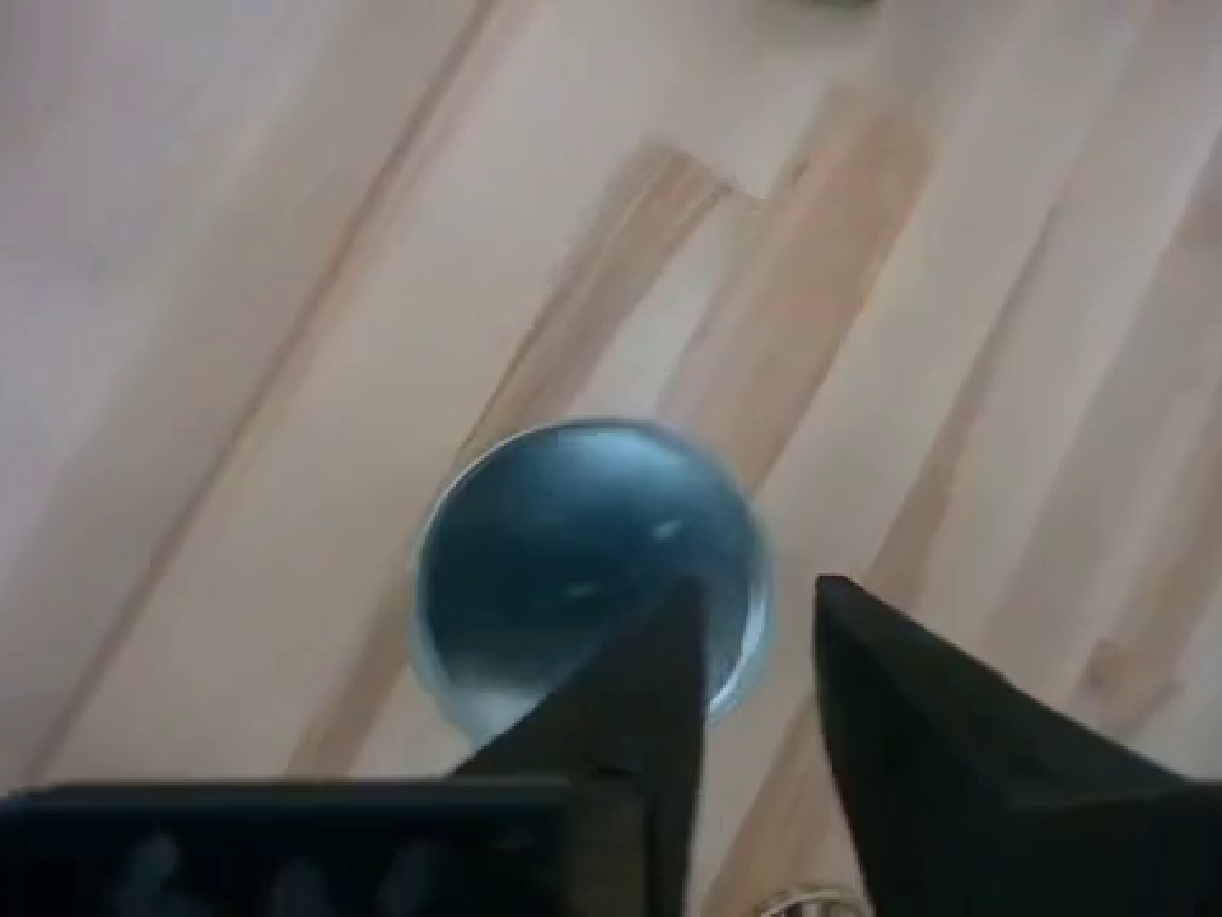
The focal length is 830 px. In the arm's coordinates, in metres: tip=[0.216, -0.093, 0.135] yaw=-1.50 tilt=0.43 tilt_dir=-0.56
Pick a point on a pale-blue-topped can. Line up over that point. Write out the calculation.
Pale-blue-topped can: pixel (591, 561)
Spot straight below the gripper: (677, 567)
Gap right in the image ≈ -0.016 m
Gap up in the image ≈ 0.001 m
Image right, in the arm's axes = (cos(yaw), sin(yaw)) = (cos(-1.50), sin(-1.50)) = (0.071, -0.997)
Image up, in the arm's axes = (-sin(yaw), cos(yaw)) = (0.997, 0.071)
Move = gap right × image right + gap up × image up = -0.016 × (0.071, -0.997) + 0.001 × (0.997, 0.071) = (0.000, 0.016) m
Goal = tip + move = (0.216, -0.093) + (0.000, 0.016) = (0.216, -0.077) m
Distance to move = √(0.000² + 0.016²) = 0.016 m
Lined up already (within 0.02 m)? 0.016 < 0.02, so yes
